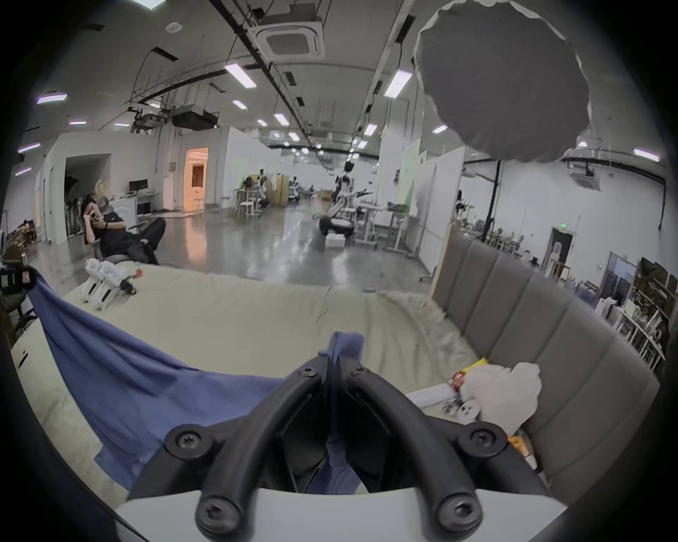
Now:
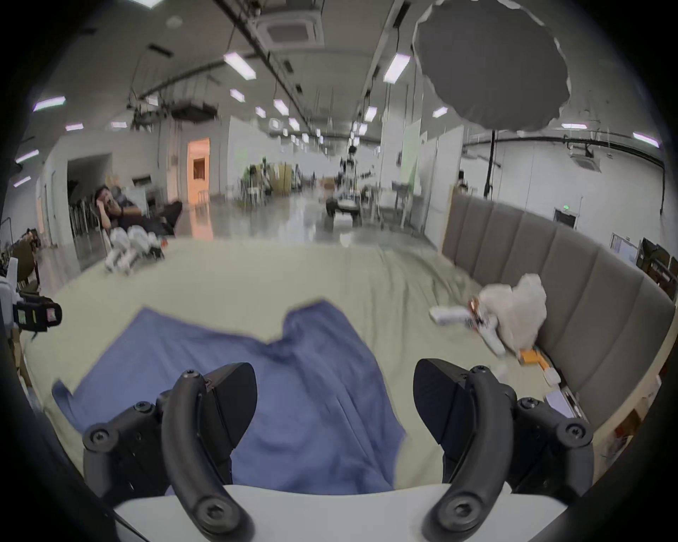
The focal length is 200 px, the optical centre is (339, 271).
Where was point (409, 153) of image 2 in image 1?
[407, 172]
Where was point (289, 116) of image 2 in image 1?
[290, 128]
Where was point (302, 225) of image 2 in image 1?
[295, 242]
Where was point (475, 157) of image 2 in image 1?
[473, 175]
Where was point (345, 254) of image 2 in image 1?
[323, 302]
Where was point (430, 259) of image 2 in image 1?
[417, 310]
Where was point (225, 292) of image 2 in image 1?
[184, 352]
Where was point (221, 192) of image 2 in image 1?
[216, 201]
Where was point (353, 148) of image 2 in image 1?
[350, 165]
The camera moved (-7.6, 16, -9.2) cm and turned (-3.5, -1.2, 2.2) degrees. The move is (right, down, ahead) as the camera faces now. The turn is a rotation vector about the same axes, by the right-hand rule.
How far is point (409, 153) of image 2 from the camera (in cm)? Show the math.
Same point in image 1: (407, 172)
Lens distortion: too large to triangulate
Depth by eye ≈ 343.1 cm
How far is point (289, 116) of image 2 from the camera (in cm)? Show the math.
Same point in image 1: (290, 128)
Lens distortion: too large to triangulate
Depth by eye ≈ 575.6 cm
